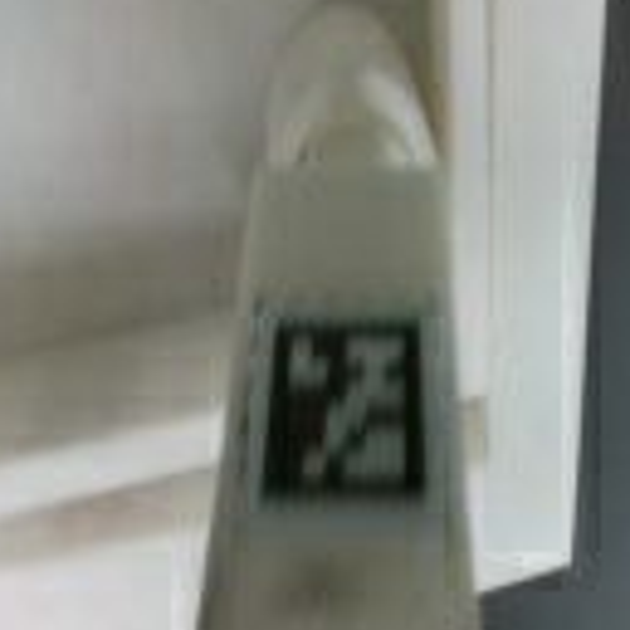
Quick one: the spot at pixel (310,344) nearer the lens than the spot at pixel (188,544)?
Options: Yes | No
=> Yes
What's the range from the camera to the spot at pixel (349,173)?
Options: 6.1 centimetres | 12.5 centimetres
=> 12.5 centimetres
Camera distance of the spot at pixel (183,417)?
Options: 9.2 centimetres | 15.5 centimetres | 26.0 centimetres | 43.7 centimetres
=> 15.5 centimetres
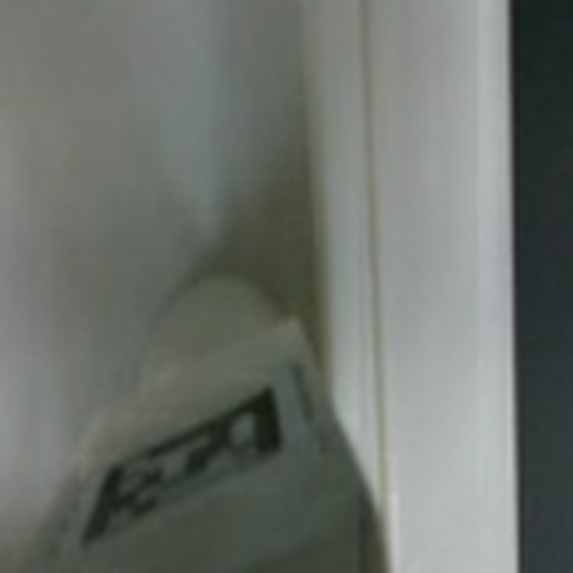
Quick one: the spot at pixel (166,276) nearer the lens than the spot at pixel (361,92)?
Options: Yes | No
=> No
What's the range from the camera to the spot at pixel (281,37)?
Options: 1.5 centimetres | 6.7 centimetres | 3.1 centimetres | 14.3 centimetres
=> 14.3 centimetres
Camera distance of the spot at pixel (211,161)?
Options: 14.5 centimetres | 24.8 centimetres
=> 14.5 centimetres
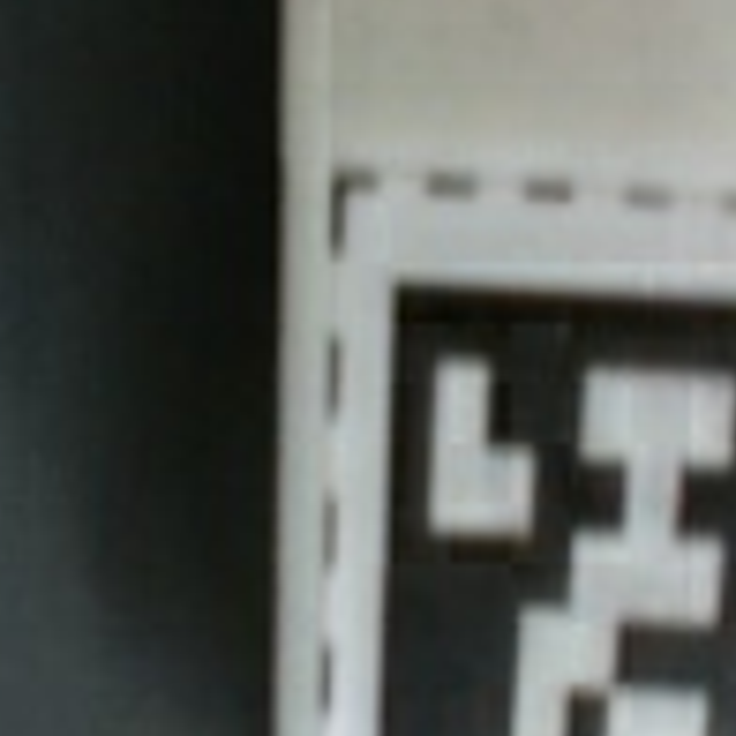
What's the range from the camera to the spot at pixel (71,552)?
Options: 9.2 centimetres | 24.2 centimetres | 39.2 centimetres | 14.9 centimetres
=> 9.2 centimetres
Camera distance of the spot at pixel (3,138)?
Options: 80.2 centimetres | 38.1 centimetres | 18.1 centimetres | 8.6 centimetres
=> 8.6 centimetres
